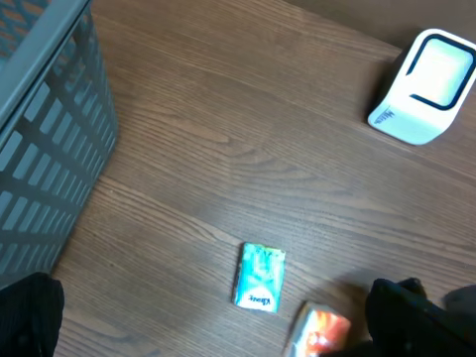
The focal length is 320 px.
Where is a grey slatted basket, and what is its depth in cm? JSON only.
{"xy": [6, 123], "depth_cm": 16.2}
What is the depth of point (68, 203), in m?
0.33
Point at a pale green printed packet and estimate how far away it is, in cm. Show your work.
Position in the image: (262, 267)
Edges: (255, 308), (265, 245)
Span in pixels = sqrt((265 - 255)**2 + (308 - 245)**2) = 64 px
Actual span ~ 7.4 cm
Distance = focal length * actual span / span in pixels = 320 * 7.4 / 64 = 37.0 cm
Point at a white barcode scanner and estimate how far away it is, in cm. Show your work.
Position in the image: (440, 63)
Edges: (397, 72), (462, 104)
Span in pixels = sqrt((462 - 397)**2 + (104 - 72)**2) = 72 px
Actual span ~ 9.1 cm
Distance = focal length * actual span / span in pixels = 320 * 9.1 / 72 = 40.4 cm
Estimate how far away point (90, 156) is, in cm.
33.5
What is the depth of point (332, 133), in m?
0.46
